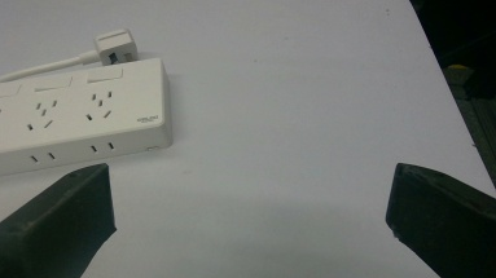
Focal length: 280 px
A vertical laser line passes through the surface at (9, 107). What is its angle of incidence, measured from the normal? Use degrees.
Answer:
1°
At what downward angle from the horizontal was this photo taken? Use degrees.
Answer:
49°
